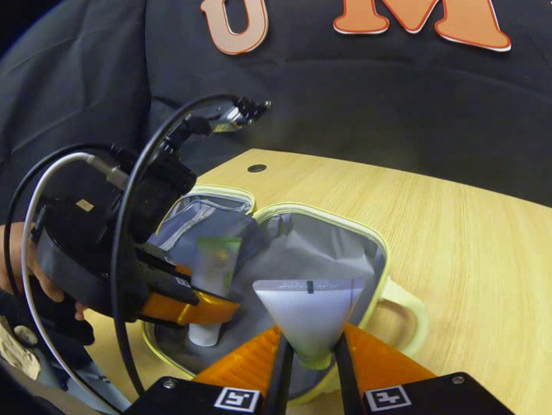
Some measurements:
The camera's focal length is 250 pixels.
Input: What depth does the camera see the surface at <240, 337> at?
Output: 26.0 centimeters
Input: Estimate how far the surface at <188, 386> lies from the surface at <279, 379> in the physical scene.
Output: 3.8 centimeters
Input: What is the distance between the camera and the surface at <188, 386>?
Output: 6.5 centimeters
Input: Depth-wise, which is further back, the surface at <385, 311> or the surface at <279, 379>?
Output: The surface at <385, 311>
